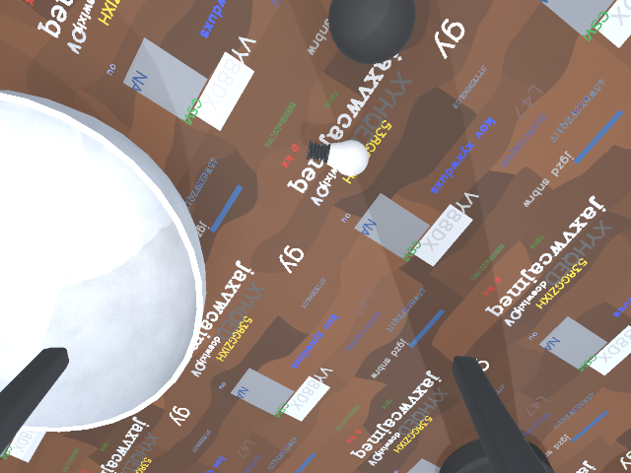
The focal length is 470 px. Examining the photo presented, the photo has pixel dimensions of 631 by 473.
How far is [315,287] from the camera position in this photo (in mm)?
316

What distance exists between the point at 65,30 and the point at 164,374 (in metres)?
0.196

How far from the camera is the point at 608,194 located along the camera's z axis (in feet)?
0.950

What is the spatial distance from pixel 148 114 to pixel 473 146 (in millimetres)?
191

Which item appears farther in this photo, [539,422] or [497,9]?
[539,422]

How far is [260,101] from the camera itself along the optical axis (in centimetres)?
26.9

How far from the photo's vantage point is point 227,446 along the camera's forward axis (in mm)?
373

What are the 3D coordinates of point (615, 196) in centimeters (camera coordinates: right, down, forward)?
(18.5, -2.5, 29.0)

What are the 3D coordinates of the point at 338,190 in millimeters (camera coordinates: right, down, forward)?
(14, -28, 290)

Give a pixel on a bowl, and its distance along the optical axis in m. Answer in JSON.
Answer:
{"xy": [92, 265], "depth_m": 0.307}

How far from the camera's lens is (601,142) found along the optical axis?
0.277 m

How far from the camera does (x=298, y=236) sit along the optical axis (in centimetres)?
30.2

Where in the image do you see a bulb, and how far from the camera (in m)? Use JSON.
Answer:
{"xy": [341, 156], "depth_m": 0.263}

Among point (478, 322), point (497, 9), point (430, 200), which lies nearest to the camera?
point (497, 9)

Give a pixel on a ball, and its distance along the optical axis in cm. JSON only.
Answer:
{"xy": [371, 28], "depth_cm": 21.5}

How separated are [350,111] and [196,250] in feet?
0.392

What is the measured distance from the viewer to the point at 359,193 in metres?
0.290

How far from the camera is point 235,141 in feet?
0.913

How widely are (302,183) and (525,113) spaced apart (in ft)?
0.446

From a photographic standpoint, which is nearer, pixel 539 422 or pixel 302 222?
pixel 302 222
